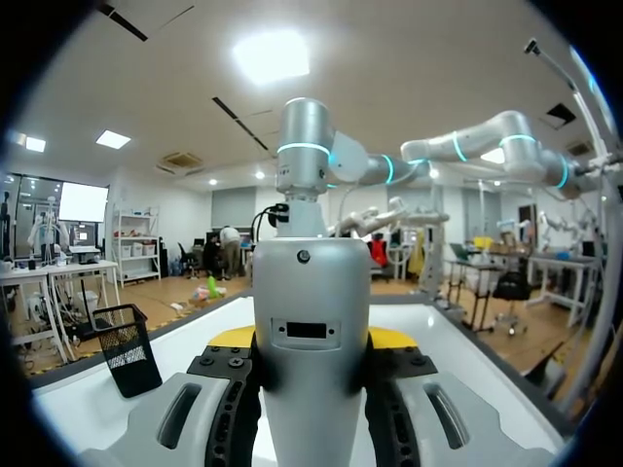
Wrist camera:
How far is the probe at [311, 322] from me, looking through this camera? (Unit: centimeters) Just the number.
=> 7.3
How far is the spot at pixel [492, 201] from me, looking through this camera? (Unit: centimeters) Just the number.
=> 360.4
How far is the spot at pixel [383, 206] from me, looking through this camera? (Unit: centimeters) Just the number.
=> 504.9
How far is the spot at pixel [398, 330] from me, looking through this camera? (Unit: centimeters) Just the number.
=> 39.3
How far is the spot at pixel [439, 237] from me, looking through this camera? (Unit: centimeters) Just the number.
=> 192.0
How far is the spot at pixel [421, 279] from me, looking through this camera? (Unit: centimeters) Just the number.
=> 194.9
